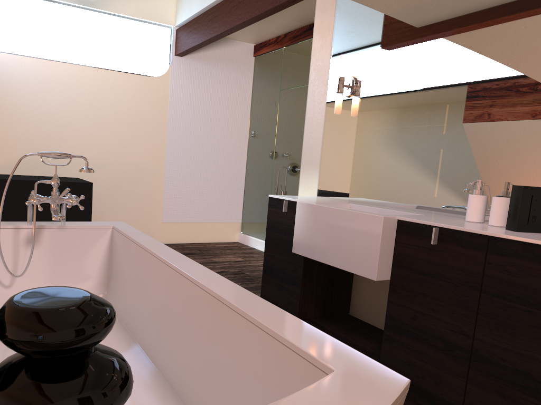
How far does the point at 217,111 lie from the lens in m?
5.75

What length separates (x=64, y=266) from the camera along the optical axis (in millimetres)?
2305

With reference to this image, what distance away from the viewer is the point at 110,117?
5122mm

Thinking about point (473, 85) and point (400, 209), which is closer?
point (473, 85)

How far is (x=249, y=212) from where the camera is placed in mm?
5950

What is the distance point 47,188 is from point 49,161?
1.14 m

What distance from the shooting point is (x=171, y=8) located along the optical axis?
210 inches

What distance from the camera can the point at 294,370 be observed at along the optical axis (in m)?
0.97

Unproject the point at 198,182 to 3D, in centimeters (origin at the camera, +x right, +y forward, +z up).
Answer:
(-88, 575, 47)

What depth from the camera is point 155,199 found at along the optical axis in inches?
217

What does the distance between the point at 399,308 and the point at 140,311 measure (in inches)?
41.6

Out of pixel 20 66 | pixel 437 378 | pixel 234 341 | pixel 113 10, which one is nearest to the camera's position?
pixel 234 341

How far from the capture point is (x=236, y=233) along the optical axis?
20.1 ft

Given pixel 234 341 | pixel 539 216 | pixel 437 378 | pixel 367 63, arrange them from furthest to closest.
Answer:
pixel 367 63 > pixel 437 378 > pixel 539 216 > pixel 234 341

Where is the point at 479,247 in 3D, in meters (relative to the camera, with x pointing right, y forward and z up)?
(0.71, 1.59, -0.09)

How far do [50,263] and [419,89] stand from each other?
1.99 m

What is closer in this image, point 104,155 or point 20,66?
point 20,66

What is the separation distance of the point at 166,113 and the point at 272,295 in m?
3.39

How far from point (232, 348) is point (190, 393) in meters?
0.30

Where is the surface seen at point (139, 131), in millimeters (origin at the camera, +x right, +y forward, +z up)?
(-1481, 5301, 1023)

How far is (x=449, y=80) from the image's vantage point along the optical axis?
7.02 feet

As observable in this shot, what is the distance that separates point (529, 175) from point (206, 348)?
1.38 meters

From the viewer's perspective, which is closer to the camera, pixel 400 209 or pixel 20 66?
pixel 400 209
